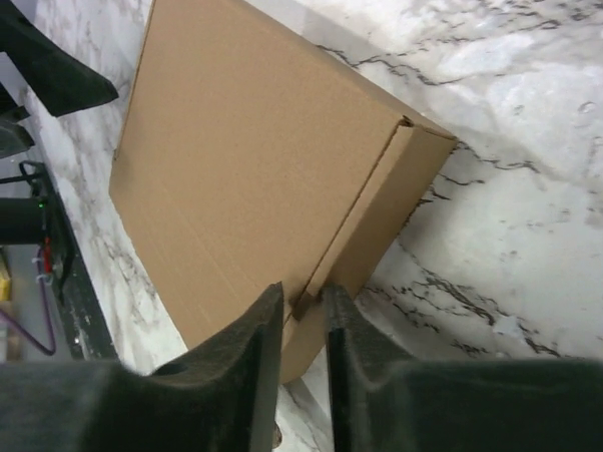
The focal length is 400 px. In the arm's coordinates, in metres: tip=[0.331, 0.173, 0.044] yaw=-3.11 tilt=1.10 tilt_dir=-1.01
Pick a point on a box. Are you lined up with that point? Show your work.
Box: at (267, 167)
Going straight down, the gripper lands at: (304, 290)
Gap right in the picture ≈ -0.018 m
Gap up in the picture ≈ 0.048 m
Picture right, in the arm's axes = (cos(yaw), sin(yaw)) = (cos(-3.11), sin(-3.11)) = (-1.000, -0.032)
Picture up, in the arm's axes = (-sin(yaw), cos(yaw)) = (0.032, -1.000)
Move = gap right * picture right + gap up * picture up = -0.018 * (-1.000, -0.032) + 0.048 * (0.032, -1.000) = (0.020, -0.047) m
Goal = tip + move = (0.331, 0.173) + (0.020, -0.047) = (0.351, 0.126) m
Length of the move = sqrt(0.020^2 + (-0.047)^2) = 0.051 m
Lined up (within 0.02 m)? 0.051 >= 0.02, so no
